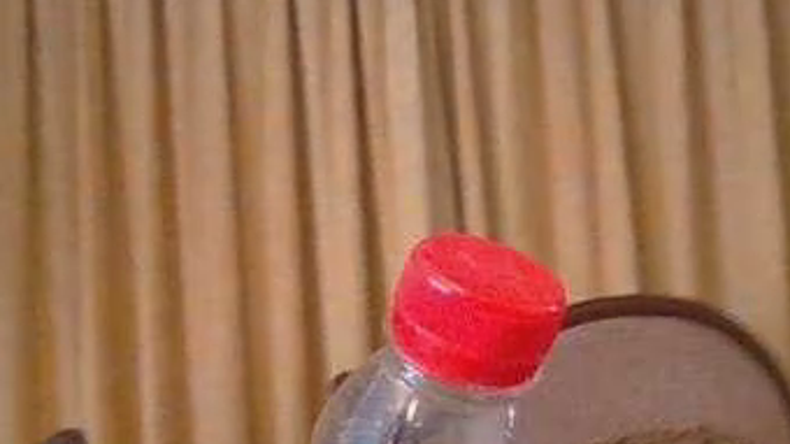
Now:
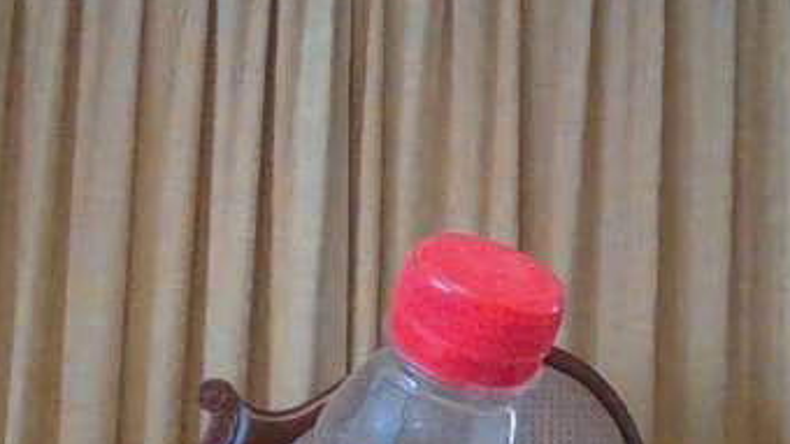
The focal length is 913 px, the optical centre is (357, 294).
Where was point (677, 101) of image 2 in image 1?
[782, 29]
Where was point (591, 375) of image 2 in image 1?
[724, 322]
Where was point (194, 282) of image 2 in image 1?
[307, 280]
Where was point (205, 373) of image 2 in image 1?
[331, 368]
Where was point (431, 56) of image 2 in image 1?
[517, 21]
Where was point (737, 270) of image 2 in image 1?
out of view
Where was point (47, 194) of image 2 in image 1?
[155, 211]
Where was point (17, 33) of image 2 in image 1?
[107, 59]
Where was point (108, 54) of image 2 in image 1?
[196, 67]
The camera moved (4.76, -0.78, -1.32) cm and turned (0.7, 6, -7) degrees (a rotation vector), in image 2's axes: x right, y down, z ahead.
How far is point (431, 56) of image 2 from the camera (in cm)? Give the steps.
Match in image 1: (517, 21)
Lens distortion: small
Without the rotation = (517, 21) rotated by (-0.7, -6, 7) degrees = (450, 52)
Shift in x = 450 - 431 = 19 px
Pixels from centre = 450 - 357 = 93 px
Depth = (focal length · move right - pixels from centre · move ahead) / shift = (913 · 4.76 - 93 · (-1.32)) / 19 = (4345.88 - (-122.76)) / 19 = 4468.64 / 19 = 235.2 cm
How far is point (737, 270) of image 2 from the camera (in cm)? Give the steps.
Match in image 1: out of view, so can't triangulate
Estimated depth ≈ 228.2 cm
